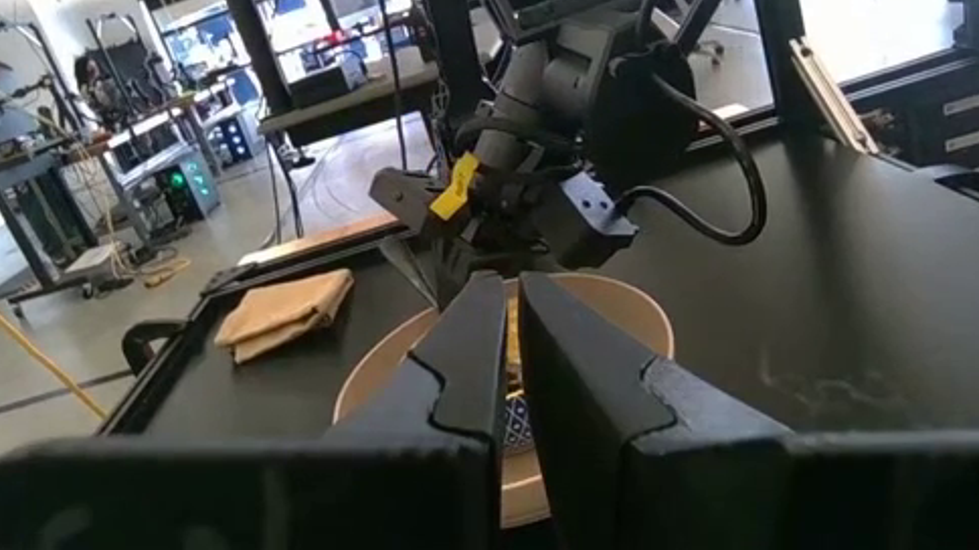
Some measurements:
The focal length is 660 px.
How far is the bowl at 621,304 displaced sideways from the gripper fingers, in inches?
Right: 3.9 inches
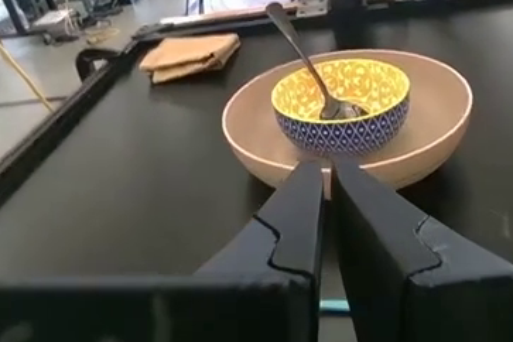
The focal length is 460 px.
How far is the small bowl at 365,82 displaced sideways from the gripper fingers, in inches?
Right: 2.6 inches
